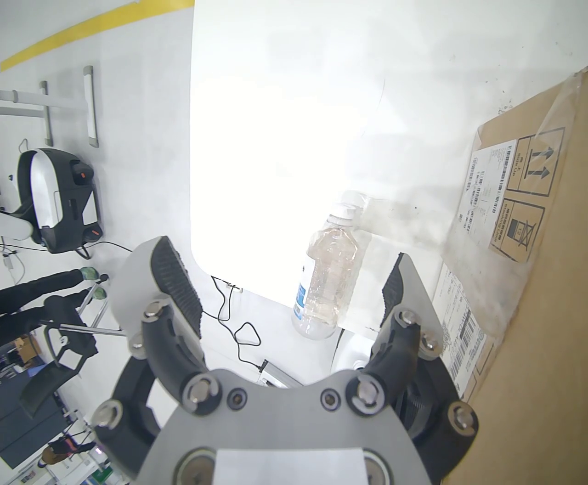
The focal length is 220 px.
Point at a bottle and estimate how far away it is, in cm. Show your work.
Pixel: (323, 295)
Edges: (313, 339), (344, 204)
Size in pixels = √((344 − 313)² + (339 − 204)²) = 139 px
Physical size ≈ 18.3 cm
Depth = focal length × physical size ÷ size in pixels = 220 × 18.3 ÷ 139 = 29.0 cm
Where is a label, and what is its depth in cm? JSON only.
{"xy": [309, 263], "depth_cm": 26.9}
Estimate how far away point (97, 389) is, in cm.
266.8
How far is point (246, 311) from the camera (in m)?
1.229
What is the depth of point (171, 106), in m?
1.072
